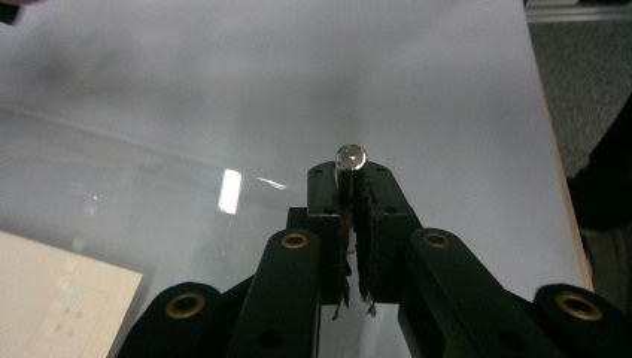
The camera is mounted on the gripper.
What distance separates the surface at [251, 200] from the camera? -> 20.4 centimeters
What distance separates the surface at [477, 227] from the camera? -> 17.8 centimeters
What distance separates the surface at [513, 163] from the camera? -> 19.0 centimeters
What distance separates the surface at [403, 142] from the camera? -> 20.7 centimeters
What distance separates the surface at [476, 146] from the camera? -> 19.8 centimeters
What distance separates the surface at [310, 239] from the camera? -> 7.4 centimeters
